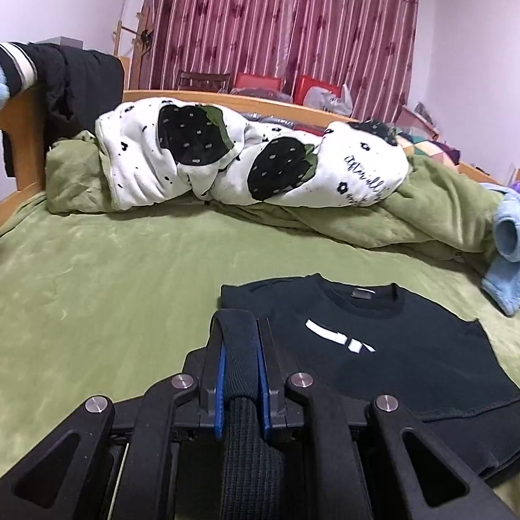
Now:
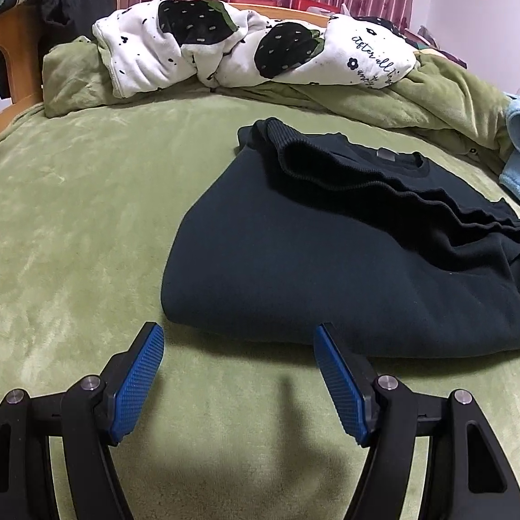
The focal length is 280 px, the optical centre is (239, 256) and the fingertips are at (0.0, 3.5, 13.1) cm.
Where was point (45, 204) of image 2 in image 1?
[51, 339]
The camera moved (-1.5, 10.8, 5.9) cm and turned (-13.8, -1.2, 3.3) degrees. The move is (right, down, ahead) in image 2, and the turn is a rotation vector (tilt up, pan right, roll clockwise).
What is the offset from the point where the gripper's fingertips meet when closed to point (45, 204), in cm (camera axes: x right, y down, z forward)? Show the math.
In image 1: (51, 339)
Lens distortion: too large to triangulate
Estimated depth ≈ 25.1 cm
Right of the camera ≈ -21.3 cm
Down from the camera ≈ -5.8 cm
Offset = (right, down, depth) - fingertips = (-21.3, -5.8, 25.1) - (0.0, 3.5, 13.1) = (-21.3, -9.3, 12.0) cm
Between the fingers? no
